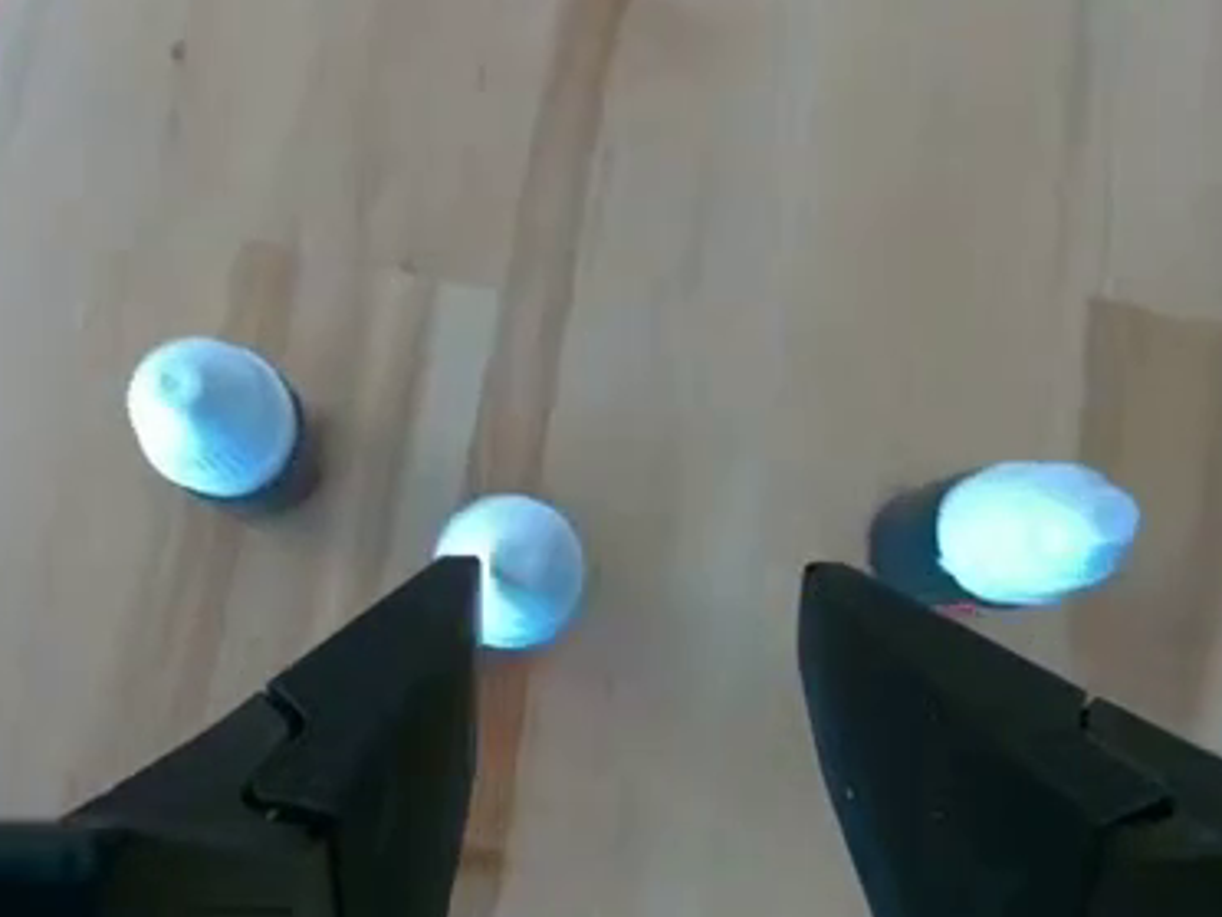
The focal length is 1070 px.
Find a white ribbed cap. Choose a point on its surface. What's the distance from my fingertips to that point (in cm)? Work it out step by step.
Where the fingertips would meet: pixel (661, 616), depth ≈ 11.0 cm
White ribbed cap: pixel (507, 530), depth ≈ 14.5 cm
Ahead = object depth − fingertip depth = 14.5 − 11.0 = 3.5 cm
Right of the fingertips ≈ -1.8 cm
Down from the fingertips ≈ -0.5 cm
Total distance = √(ahead² + right² + down²) = √(3.5² + (-1.8)² + (-0.5)²) = 4.0 cm
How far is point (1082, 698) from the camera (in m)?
0.076
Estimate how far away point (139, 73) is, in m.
0.168
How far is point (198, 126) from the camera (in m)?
0.167
